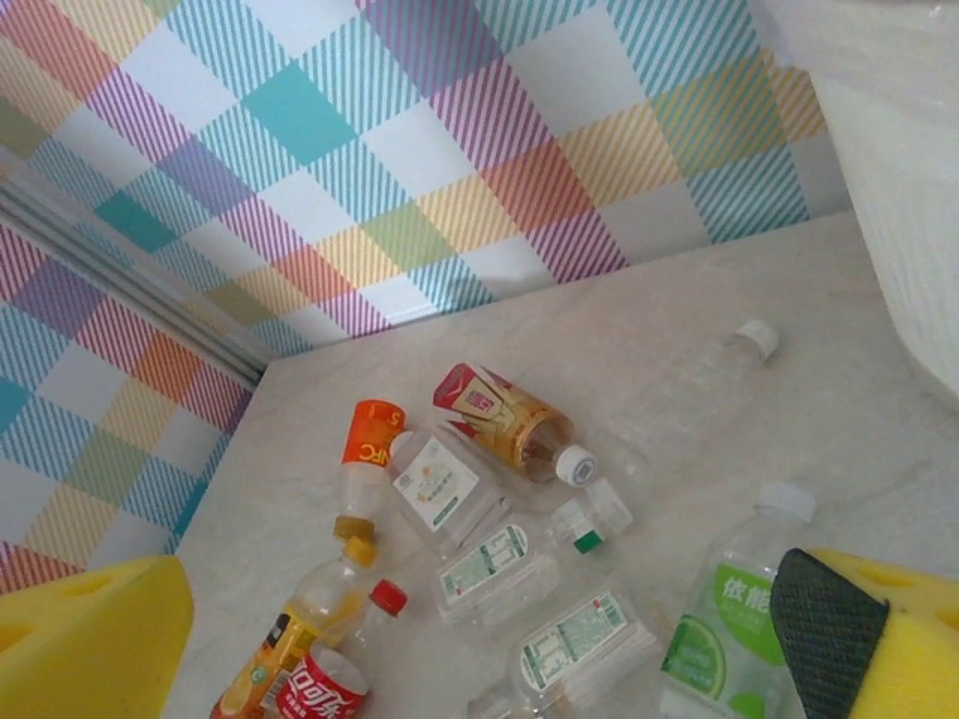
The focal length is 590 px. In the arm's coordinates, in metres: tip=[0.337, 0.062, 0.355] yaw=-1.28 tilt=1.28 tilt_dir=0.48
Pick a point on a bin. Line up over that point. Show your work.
Bin: pixel (899, 195)
Where the gripper would land: below the image
Gap right in the image ≈ 0.133 m
Gap up in the image ≈ 0.186 m
Image right, in the arm's axes = (cos(yaw), sin(yaw)) = (cos(-1.28), sin(-1.28)) = (0.287, -0.958)
Image up, in the arm's axes = (-sin(yaw), cos(yaw)) = (0.958, 0.287)
Move = gap right × image right + gap up × image up = 0.133 × (0.287, -0.958) + 0.186 × (0.958, 0.287) = (0.216, -0.074) m
New position = tip + move = (0.337, 0.062) + (0.216, -0.074) = (0.553, -0.012) m
Distance to move = √(0.216² + (-0.074)²) = 0.228 m
Lined up already (within 0.02 m)? 0.228 ≥ 0.02, so no
